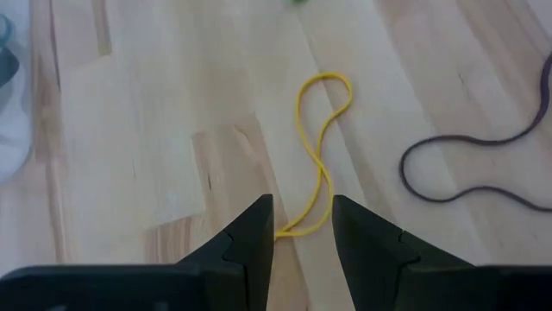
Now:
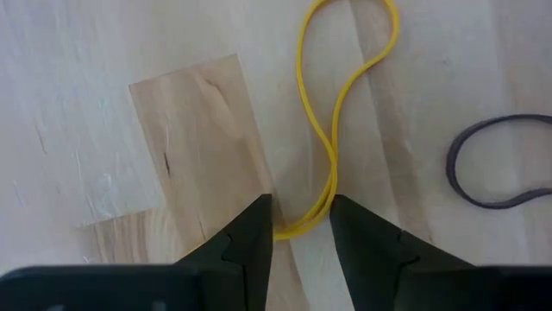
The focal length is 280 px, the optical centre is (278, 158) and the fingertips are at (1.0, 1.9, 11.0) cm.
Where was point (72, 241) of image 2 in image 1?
[137, 241]
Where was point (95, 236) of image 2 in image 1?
[155, 236]
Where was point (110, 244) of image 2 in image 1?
[165, 242]
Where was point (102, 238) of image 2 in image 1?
[160, 238]
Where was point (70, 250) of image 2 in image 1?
[134, 248]
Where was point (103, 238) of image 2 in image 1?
[160, 238]
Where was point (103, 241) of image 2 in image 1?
[160, 240]
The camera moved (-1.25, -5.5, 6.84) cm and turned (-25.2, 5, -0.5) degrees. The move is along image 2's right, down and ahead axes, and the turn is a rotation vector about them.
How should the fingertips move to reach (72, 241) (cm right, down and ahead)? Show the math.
In image 1: (137, 241)
Lens distortion: small
Corrected for the turn = (137, 241) rotated by (25.2, -5, 0.5) degrees = (109, 115)
Disparity in y = 115 - 241 = -126 px
Pixels from centre = 115 - 158 = -43 px
Depth = (focal length * move down - pixels from centre * move ahead) / disparity = (280 * (-5.5) - (-43) * 6.84) / (-126) = (-1540 - (-294.12)) / (-126) = -1245.88 / (-126) = 9.9 cm
Right of the camera = (x - centre x) * depth / focal length = (72 - 278) * 9.9 / 280 = -7.3 cm
Down from the camera = (y - centre y) * depth / focal length = (241 - 158) * 9.9 / 280 = 2.9 cm
Offset = (right, down, depth) - fingertips = (-7.3, 2.9, 9.9) - (1.0, 1.9, 11.0) = (-8.3, 1.0, -1.1) cm
Between the fingers? no
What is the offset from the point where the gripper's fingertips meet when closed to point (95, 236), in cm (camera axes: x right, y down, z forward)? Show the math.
In image 1: (155, 236)
Lens distortion: small
Corrected for the turn = (155, 236) rotated by (25.2, -5, 0.5) degrees = (127, 110)
Disparity in y = 110 - 236 = -126 px
Pixels from centre = 110 - 158 = -48 px
Depth = (focal length * move down - pixels from centre * move ahead) / disparity = (280 * (-5.5) - (-48) * 6.84) / (-126) = (-1540 - (-328.32)) / (-126) = -1211.68 / (-126) = 9.6 cm
Right of the camera = (x - centre x) * depth / focal length = (95 - 278) * 9.6 / 280 = -6.3 cm
Down from the camera = (y - centre y) * depth / focal length = (236 - 158) * 9.6 / 280 = 2.7 cm
Offset = (right, down, depth) - fingertips = (-6.3, 2.7, 9.6) - (1.0, 1.9, 11.0) = (-7.3, 0.8, -1.4) cm
Between the fingers? no
